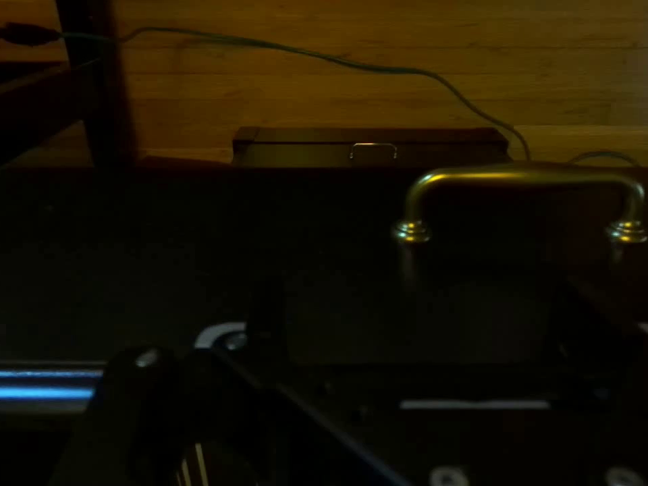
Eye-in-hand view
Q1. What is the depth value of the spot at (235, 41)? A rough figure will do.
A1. 120cm

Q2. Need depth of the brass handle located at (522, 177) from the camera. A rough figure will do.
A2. 21cm

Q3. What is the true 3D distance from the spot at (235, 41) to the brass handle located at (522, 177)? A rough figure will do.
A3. 113cm

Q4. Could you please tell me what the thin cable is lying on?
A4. The thin cable is lying on the wooden floor.

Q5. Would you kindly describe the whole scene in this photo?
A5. The view is dominated by a dark surface with a curved, brass-coloured handle on the right. Behind it is a wooden floor with a thin cable running across it and a dark piece with a small metal handle. Dark mechanical parts, probably the gripper's, fill the lower part of the view.

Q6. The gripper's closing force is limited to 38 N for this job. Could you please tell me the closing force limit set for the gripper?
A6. The gripper's closing force is limited to 38 N.

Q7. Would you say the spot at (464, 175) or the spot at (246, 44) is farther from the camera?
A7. The spot at (246, 44)

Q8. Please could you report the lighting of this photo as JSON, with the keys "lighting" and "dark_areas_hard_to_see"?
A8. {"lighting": "dim", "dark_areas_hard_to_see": true}

